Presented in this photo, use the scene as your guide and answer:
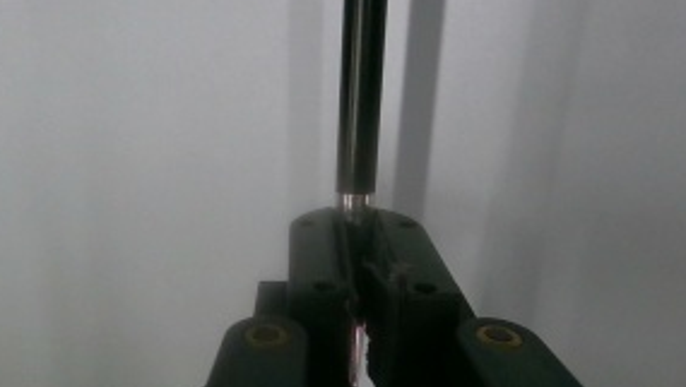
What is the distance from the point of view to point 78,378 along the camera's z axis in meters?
0.156

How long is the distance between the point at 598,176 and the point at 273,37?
85mm

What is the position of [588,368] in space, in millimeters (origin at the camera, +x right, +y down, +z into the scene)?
(64, 46, 140)

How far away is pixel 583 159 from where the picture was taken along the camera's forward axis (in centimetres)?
12.9

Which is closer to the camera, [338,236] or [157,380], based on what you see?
[338,236]

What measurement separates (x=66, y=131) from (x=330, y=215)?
3.45 inches

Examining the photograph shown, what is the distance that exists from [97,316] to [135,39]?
0.081 meters

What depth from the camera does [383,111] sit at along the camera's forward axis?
0.131m

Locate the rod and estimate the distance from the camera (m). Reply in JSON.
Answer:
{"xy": [364, 61], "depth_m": 0.086}

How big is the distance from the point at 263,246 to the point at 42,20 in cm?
8.3

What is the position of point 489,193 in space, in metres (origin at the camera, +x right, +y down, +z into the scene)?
(0.036, 0.000, 0.133)

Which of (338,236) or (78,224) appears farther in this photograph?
(78,224)

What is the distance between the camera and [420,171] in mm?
133

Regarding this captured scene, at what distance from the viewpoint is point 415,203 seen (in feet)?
0.442

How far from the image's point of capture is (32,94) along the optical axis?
138 millimetres

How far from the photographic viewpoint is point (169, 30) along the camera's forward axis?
0.432 feet

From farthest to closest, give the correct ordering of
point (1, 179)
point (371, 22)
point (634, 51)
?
point (1, 179) → point (634, 51) → point (371, 22)

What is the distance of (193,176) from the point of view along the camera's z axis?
13.9 cm
